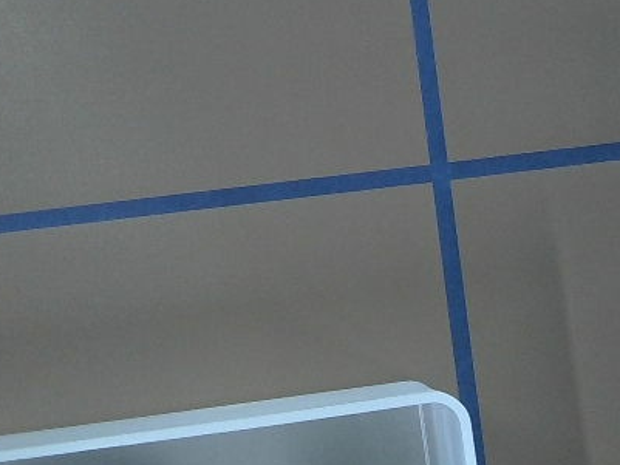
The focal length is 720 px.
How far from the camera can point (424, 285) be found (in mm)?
389

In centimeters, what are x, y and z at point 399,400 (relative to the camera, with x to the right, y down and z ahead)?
(3.6, 6.8, 28.8)

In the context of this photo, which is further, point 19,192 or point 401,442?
point 19,192

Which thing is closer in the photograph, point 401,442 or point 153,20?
point 401,442

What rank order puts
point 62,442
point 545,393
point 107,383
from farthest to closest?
point 107,383 > point 545,393 > point 62,442

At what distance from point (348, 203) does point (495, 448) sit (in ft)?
0.508

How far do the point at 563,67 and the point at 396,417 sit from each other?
0.701 ft

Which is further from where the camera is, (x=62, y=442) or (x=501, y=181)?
(x=501, y=181)

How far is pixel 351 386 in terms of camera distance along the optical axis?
390 millimetres

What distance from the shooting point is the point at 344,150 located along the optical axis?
1.306ft

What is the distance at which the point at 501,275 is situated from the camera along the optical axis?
385 millimetres

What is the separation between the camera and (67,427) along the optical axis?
40.5 cm

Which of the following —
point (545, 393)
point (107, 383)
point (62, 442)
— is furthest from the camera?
point (107, 383)

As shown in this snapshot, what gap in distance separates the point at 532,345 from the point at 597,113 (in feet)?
0.436

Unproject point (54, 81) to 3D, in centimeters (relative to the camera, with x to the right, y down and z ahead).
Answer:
(-14.2, -8.5, 41.7)

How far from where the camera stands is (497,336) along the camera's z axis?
384mm

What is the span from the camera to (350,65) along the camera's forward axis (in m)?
0.401

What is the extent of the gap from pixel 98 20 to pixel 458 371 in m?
0.280

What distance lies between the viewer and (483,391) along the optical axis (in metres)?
0.383

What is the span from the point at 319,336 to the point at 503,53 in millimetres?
187

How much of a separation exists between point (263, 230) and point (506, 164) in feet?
0.455

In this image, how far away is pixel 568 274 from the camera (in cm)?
38.2

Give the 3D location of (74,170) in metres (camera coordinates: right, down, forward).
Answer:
(-0.130, -0.034, 0.412)
